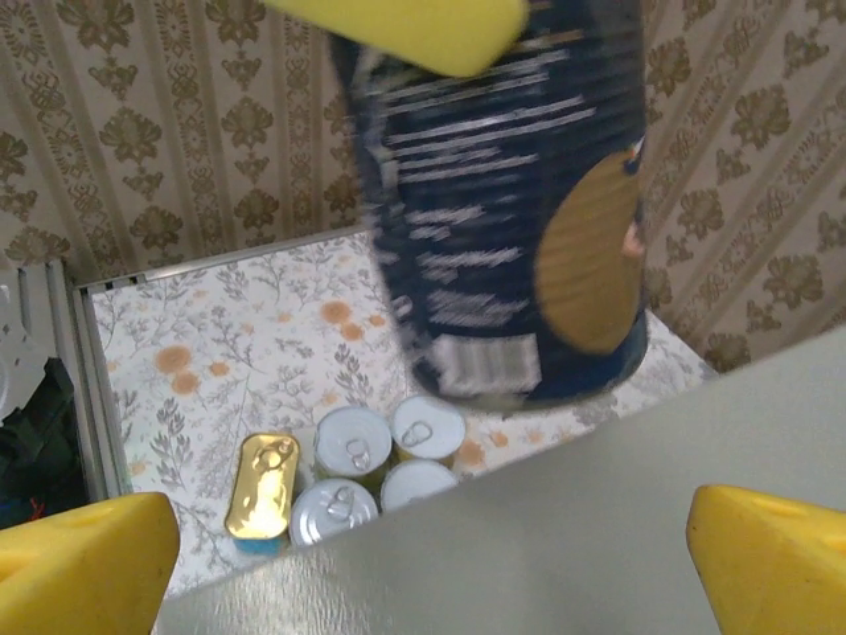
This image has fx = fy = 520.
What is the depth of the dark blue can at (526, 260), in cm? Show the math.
True span: about 7.6 cm
Edges: (493, 68), (552, 406)
Span in the image = sqrt((552 - 493)^2 + (406 - 68)^2) = 343 px
Distance = focal length * true span / span in the image = 520 * 7.6 / 343 = 11.5 cm
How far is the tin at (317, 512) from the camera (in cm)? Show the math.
True span: about 6.7 cm
Edges: (291, 523), (366, 492)
Span in the image = sqrt((366 - 291)^2 + (523 - 492)^2) = 81 px
Distance = focal length * true span / span in the image = 520 * 6.7 / 81 = 43.0 cm
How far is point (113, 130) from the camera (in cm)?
60.7
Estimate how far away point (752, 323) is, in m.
0.664
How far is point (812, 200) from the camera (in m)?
0.567
